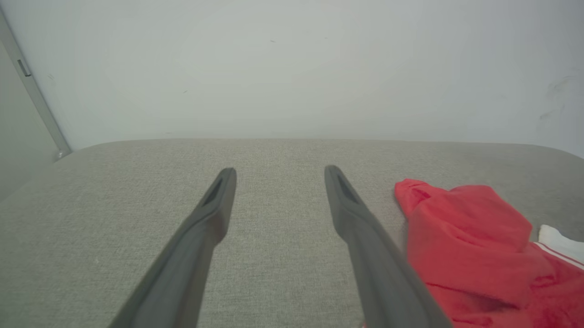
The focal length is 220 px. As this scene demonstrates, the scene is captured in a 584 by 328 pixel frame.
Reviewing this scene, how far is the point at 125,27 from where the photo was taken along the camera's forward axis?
0.453 m

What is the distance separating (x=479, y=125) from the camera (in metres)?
0.651

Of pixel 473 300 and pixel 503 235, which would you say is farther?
pixel 503 235

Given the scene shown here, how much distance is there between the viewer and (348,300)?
0.185 metres

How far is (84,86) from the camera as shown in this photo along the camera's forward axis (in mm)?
511

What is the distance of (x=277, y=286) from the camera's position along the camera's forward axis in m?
0.191

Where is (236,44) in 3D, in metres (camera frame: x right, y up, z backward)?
(-0.119, 0.251, -0.489)

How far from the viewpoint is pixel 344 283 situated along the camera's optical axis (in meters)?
0.196

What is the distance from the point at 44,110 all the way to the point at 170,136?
300 mm

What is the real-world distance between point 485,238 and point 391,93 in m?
0.466

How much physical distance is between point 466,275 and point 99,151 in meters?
0.518

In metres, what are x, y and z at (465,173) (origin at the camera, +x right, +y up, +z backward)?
(0.282, -0.025, -0.352)

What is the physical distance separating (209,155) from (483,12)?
0.681 meters

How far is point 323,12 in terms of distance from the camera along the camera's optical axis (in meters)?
0.469

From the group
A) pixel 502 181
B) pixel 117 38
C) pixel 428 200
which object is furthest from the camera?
pixel 117 38

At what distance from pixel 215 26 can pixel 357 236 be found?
53.3 centimetres

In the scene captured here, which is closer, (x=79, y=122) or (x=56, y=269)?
(x=56, y=269)

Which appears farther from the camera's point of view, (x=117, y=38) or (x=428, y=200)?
(x=117, y=38)

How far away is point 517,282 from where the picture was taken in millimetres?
154

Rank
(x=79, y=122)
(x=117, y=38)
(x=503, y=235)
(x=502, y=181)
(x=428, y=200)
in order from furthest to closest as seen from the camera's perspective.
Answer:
(x=79, y=122)
(x=117, y=38)
(x=502, y=181)
(x=428, y=200)
(x=503, y=235)

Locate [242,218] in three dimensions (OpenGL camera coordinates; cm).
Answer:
(-5.4, -6.8, -25.0)

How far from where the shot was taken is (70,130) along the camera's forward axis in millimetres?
568

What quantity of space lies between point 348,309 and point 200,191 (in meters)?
0.210
